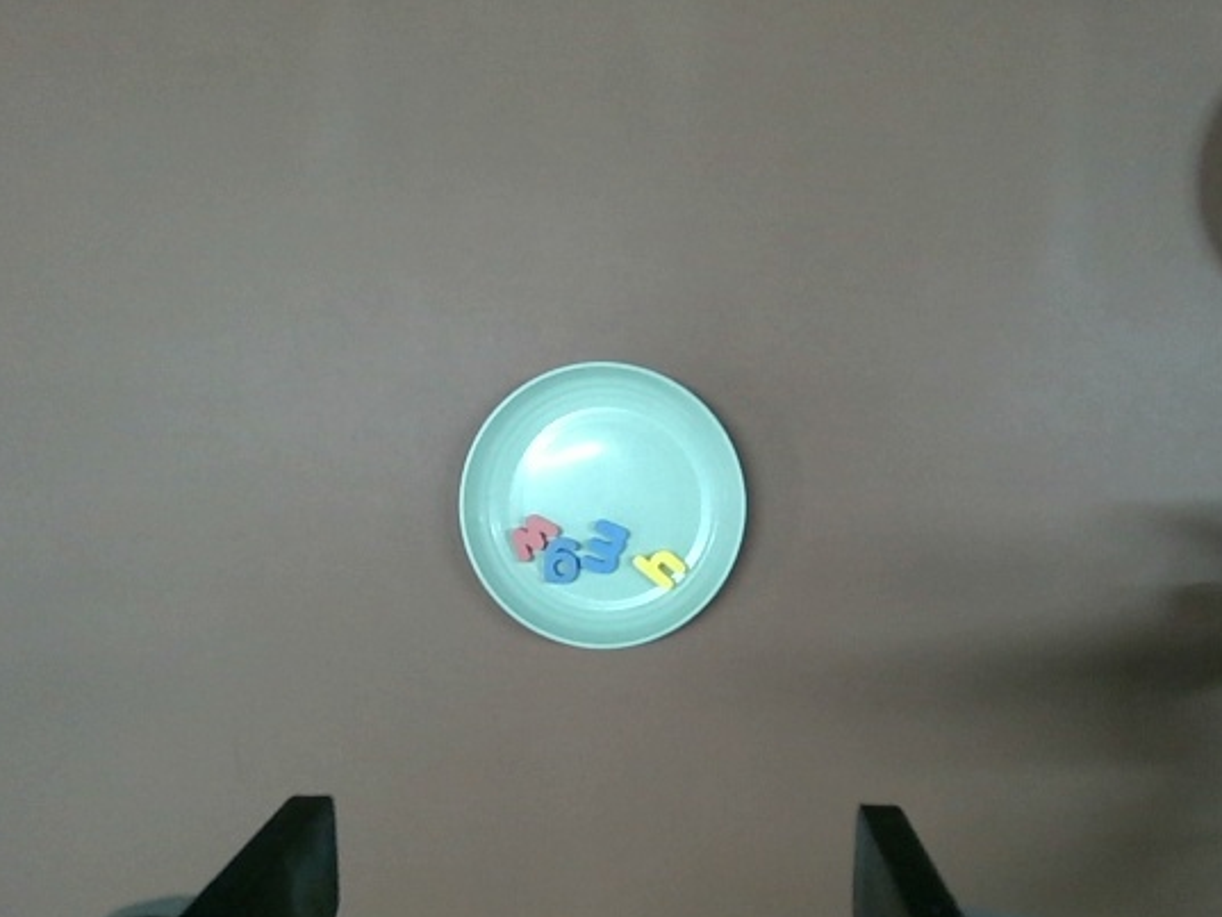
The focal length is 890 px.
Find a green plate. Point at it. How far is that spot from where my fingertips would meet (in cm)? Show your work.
Where the fingertips would meet: pixel (598, 848), depth ≈ 16.4 cm
Green plate: pixel (601, 447), depth ≈ 63.2 cm
Forward = object depth - fingertip depth = 63.2 - 16.4 = 46.8 cm
Right of the fingertips ≈ -2.6 cm
Down from the fingertips ≈ -11.1 cm
Straight-line distance = √(forward² + right² + down²) = √(46.8² + (-2.6)² + (-11.1)²) = 48.2 cm
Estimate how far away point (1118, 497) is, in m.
0.63
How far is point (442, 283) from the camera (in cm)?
63.3
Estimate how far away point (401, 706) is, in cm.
65.2
